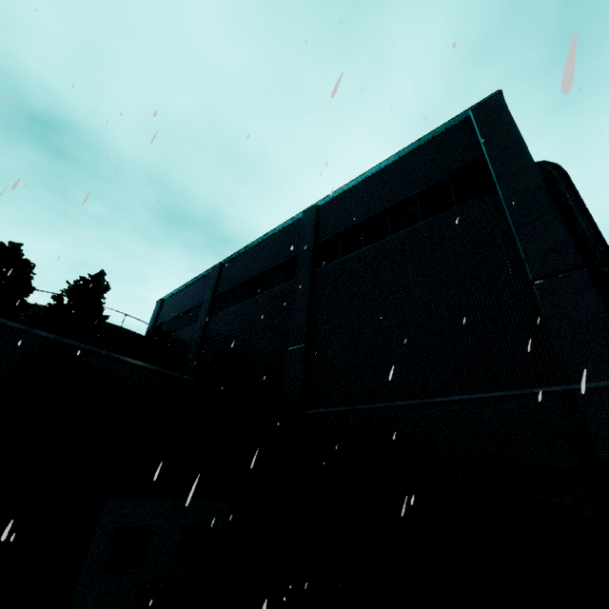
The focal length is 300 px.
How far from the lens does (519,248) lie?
7883mm

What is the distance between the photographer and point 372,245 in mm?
11508

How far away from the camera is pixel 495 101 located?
10297 mm

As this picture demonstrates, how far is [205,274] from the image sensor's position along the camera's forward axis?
69.5ft

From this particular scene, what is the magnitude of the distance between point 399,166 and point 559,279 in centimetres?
786

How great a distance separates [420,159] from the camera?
38.8 ft

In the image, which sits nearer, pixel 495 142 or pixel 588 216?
pixel 495 142

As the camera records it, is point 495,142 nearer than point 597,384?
No

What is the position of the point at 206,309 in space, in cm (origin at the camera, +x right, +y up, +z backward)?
(-582, -31, -1817)

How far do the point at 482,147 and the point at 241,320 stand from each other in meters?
12.1

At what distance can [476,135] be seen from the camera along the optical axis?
10.5m

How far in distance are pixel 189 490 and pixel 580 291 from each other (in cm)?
962

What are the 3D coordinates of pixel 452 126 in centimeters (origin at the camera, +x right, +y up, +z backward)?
(556, 670, -1144)

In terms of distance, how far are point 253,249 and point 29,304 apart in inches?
474

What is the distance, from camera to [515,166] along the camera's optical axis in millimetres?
8742

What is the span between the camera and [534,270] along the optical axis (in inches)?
284

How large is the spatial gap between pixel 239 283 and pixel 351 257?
7753 mm

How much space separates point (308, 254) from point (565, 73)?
1284 centimetres

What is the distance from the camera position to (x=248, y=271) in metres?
17.2

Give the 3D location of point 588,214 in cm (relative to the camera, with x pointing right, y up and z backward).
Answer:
(1034, 327, -1109)

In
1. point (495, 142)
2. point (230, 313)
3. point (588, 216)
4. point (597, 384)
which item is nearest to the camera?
point (597, 384)

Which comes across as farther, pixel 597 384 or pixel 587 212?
pixel 587 212

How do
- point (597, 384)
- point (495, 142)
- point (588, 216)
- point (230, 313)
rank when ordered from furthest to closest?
1. point (230, 313)
2. point (588, 216)
3. point (495, 142)
4. point (597, 384)
